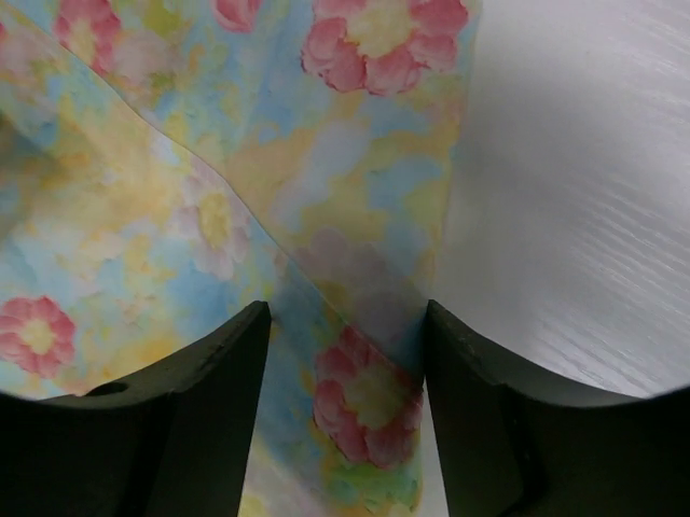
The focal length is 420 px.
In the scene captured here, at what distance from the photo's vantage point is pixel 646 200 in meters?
0.128

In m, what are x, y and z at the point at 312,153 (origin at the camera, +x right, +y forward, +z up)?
(-0.013, 0.149, 0.037)

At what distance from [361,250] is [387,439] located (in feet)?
0.219

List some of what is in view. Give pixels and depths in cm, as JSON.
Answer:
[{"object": "skirt", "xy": [162, 215], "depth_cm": 18.3}]

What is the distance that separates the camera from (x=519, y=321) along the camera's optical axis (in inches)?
5.50

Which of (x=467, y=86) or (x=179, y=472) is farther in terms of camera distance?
(x=467, y=86)

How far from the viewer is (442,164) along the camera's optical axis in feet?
0.460

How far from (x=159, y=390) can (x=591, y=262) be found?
0.129m

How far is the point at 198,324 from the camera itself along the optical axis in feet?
0.583

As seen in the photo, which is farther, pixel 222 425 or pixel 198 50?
pixel 198 50

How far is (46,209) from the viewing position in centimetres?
20.2

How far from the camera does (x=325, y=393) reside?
14.8cm

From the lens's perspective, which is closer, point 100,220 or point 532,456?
point 532,456

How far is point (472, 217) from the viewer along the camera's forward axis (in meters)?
0.142

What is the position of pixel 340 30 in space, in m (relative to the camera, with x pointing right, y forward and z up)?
(-0.003, 0.143, 0.078)

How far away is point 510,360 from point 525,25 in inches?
4.35

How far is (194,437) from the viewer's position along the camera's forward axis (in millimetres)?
76
